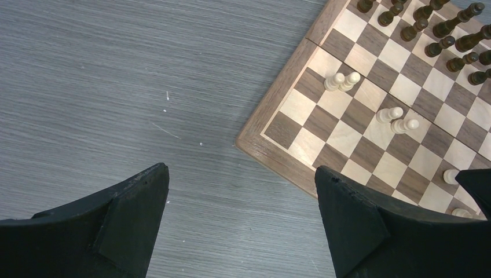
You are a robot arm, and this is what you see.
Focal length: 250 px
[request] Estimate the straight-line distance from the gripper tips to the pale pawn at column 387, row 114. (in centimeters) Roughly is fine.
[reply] 20 cm.
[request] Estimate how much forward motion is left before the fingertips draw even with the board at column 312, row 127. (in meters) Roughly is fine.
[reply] 0.10 m.
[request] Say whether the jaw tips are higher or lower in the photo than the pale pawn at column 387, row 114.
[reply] Lower.
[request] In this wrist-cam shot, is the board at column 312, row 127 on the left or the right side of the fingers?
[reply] Right.
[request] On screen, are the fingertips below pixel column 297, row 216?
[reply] No.
